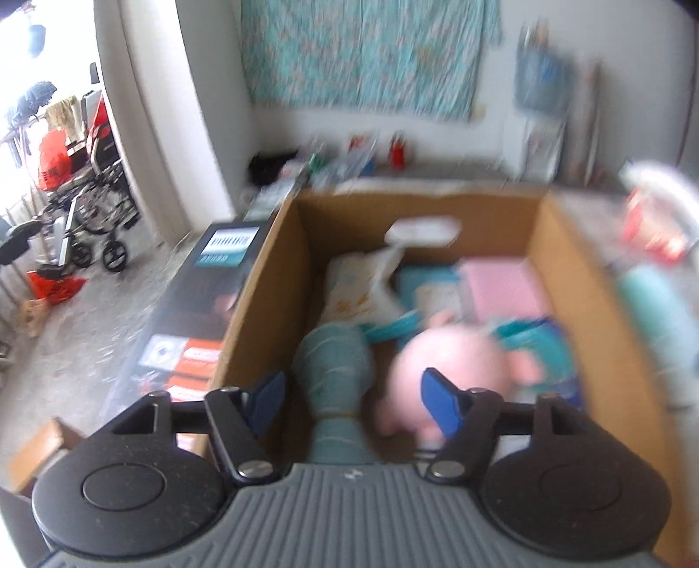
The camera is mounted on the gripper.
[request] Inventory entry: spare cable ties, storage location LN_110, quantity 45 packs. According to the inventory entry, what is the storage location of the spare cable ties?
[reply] The storage location is LN_110.
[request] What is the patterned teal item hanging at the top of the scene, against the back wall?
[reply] A fabric curtain
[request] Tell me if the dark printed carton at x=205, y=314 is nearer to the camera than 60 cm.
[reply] yes
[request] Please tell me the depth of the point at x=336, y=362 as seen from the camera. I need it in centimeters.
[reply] 25.9
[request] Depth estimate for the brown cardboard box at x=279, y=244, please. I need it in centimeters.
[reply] 29.9
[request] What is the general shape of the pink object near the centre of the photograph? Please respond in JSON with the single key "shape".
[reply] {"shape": "round"}
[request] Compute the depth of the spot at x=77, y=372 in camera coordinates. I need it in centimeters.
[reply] 98.2
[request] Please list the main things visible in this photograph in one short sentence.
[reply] The photograph shows a black gripper with blue pads, an open cardboard box containing a pink plush item and other objects, a dark printed carton, and a patterned teal curtain.
